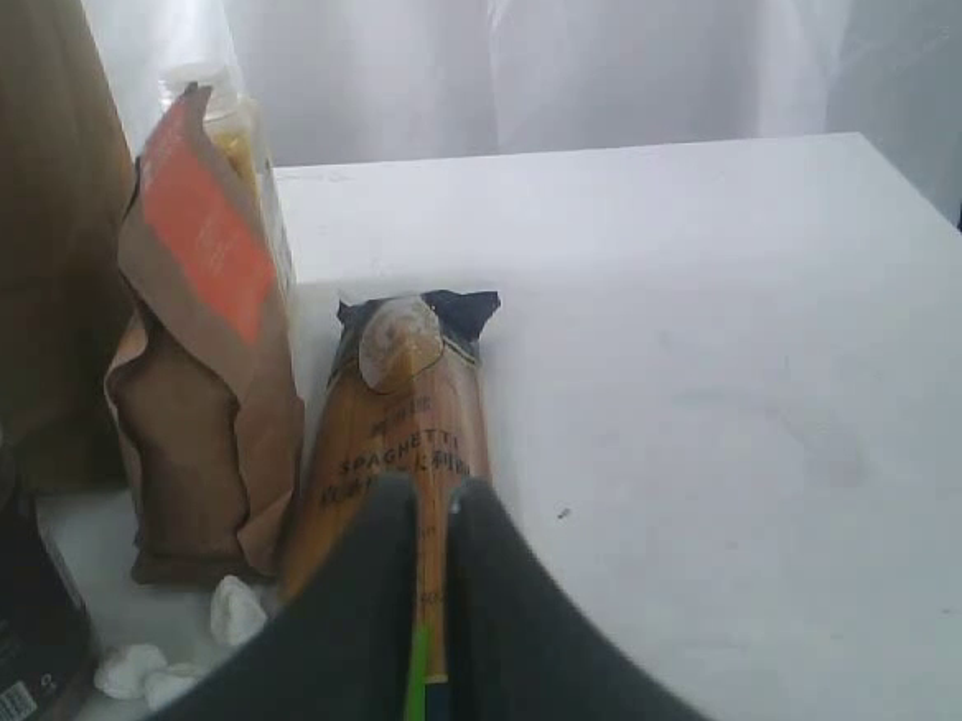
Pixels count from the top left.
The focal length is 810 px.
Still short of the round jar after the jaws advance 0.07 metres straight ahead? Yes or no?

Yes

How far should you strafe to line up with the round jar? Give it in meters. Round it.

Left by 0.13 metres

